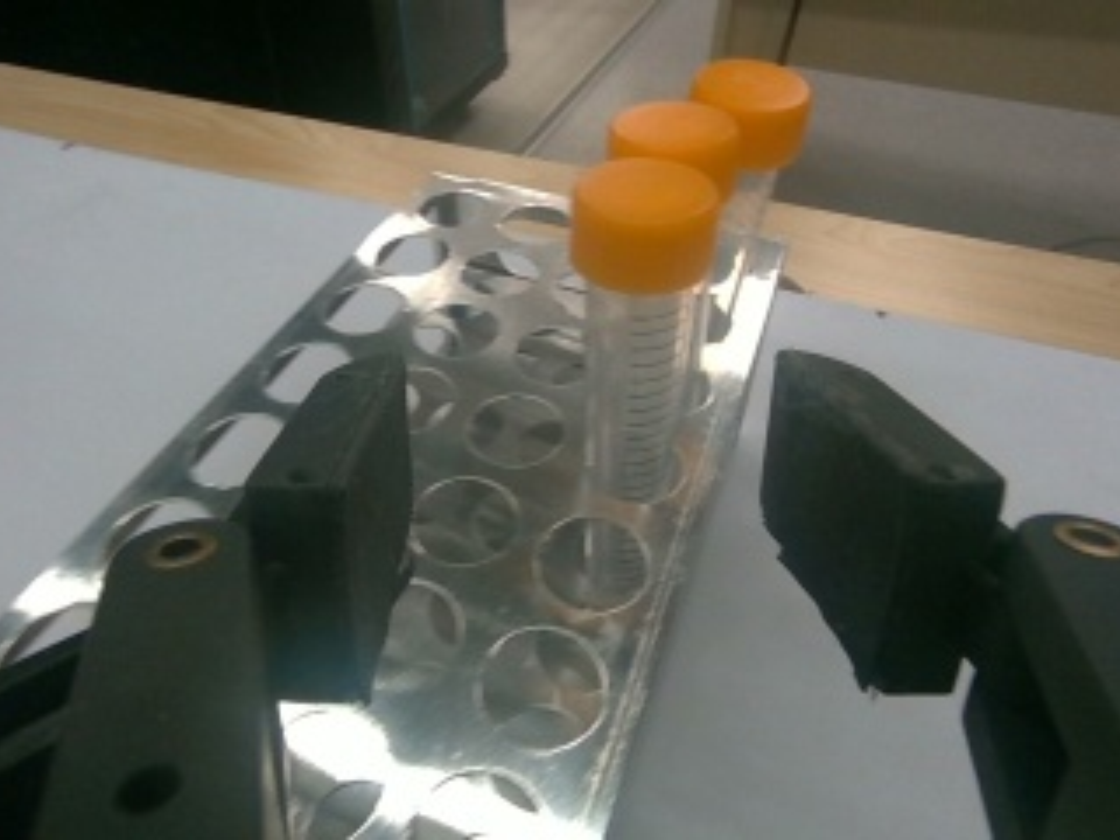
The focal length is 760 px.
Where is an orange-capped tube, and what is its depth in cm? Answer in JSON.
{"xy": [645, 201], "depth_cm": 10.5}
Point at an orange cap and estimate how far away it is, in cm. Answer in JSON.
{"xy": [754, 89], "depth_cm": 12.9}
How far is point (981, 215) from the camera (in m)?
1.594
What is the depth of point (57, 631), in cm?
11.6
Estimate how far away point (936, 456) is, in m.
0.074
